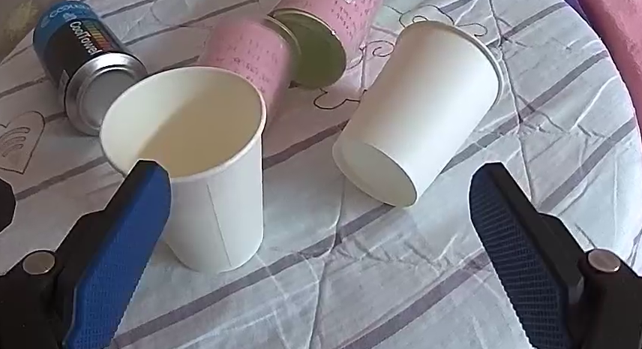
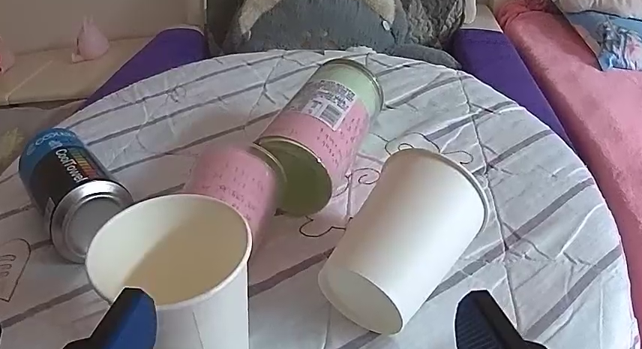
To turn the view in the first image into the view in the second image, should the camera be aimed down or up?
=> up
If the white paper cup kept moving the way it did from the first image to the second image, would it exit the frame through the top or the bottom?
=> the bottom
